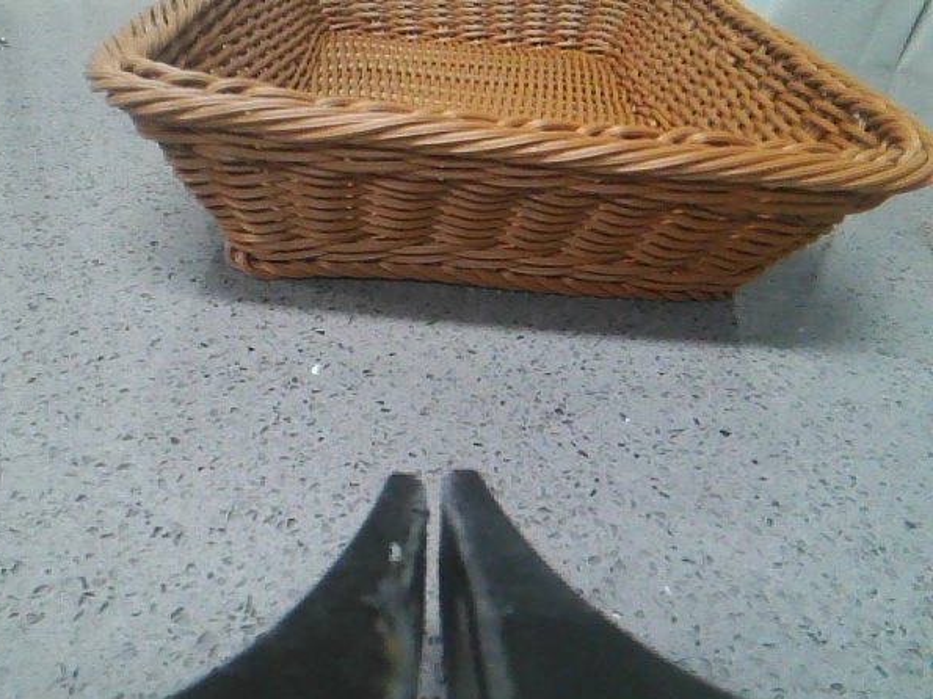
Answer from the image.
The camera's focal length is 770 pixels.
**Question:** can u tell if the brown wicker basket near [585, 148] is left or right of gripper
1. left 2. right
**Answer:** 2. right

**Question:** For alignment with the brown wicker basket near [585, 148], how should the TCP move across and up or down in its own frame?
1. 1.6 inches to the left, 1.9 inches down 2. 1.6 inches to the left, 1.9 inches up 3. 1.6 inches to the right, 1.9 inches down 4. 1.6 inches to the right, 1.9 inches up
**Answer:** 4. 1.6 inches to the right, 1.9 inches up

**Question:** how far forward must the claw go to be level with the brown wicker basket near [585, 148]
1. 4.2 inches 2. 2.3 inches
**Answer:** 1. 4.2 inches

